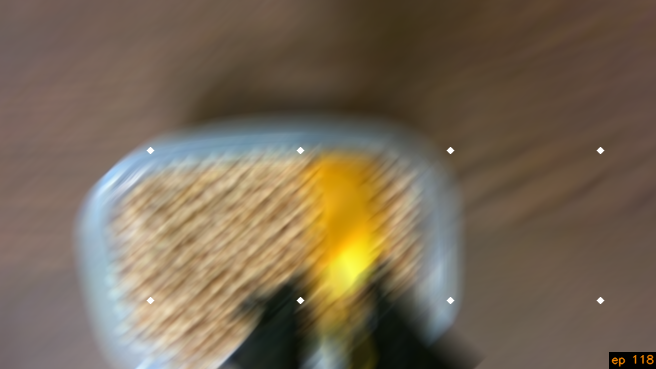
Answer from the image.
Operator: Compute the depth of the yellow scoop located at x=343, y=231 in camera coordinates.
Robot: 14.6 centimetres
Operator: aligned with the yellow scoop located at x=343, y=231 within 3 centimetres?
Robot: yes
